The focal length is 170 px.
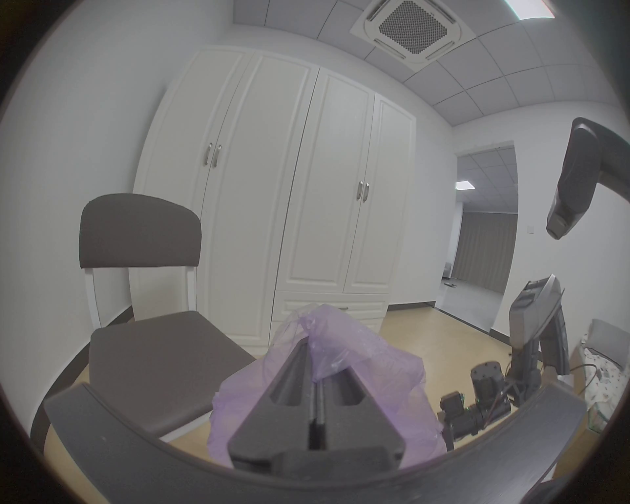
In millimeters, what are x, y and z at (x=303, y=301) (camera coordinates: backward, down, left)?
(-909, 265, 62)

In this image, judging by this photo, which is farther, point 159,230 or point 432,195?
point 432,195

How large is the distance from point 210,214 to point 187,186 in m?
0.175

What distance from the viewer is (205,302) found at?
74.8 centimetres

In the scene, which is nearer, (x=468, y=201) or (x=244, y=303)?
(x=244, y=303)

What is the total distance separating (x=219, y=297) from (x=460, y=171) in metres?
5.094

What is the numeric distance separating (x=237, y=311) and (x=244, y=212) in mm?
502

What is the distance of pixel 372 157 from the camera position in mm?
900

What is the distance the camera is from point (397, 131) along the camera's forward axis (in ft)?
3.037

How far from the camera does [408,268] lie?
6.198 feet

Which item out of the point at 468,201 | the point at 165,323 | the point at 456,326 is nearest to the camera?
the point at 165,323

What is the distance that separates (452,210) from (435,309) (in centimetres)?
148.1

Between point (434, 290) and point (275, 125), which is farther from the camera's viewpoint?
point (434, 290)

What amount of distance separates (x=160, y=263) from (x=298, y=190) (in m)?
0.651

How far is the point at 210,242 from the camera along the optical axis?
0.714 meters

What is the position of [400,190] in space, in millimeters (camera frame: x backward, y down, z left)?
(-1003, -405, -562)

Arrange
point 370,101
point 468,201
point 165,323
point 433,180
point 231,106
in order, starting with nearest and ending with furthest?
point 165,323 < point 231,106 < point 370,101 < point 433,180 < point 468,201

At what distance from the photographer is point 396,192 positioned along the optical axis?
3.268ft

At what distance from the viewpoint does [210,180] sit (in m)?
0.663

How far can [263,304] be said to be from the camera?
846 mm

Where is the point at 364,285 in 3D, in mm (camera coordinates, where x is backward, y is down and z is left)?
(-1033, 210, -315)

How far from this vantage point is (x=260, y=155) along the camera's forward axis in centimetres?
71.5

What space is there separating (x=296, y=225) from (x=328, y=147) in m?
0.455
